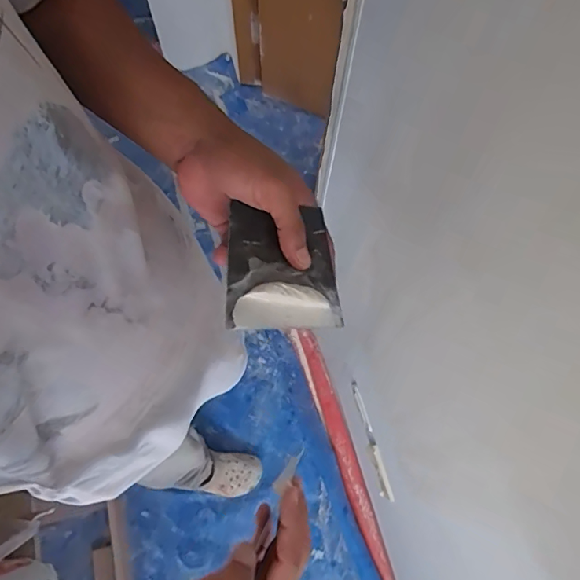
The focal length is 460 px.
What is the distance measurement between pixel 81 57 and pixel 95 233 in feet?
0.480

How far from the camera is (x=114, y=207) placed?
0.323 m

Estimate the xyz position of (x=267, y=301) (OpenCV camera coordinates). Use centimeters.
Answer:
(-1.6, 0.8, 33.6)

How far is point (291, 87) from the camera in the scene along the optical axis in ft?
5.519

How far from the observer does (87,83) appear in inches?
14.10

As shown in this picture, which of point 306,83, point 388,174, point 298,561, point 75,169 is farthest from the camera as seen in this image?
point 306,83

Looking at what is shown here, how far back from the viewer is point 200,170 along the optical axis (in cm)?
34.7

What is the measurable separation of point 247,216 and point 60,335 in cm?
15.4

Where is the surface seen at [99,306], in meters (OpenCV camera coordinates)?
(-0.134, 0.012, 0.325)

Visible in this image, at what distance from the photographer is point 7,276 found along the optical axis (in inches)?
10.09

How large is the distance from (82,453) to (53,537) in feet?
3.937

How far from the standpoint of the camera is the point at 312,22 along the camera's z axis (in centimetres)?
145.2

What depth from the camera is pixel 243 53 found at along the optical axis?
1.628m

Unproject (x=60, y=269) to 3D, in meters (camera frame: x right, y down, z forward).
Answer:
(-0.147, -0.013, 0.296)

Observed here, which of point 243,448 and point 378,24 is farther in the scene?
point 243,448

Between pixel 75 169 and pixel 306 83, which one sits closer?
pixel 75 169

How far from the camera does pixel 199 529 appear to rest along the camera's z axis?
1.322 m

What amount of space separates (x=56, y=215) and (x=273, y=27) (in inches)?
60.14

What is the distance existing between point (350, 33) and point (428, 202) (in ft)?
0.727

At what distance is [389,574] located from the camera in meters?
1.253

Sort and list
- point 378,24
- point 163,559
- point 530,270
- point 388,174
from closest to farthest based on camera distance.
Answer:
point 530,270, point 378,24, point 388,174, point 163,559

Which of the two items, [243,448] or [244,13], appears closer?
[243,448]

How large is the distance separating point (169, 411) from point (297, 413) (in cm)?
101.3
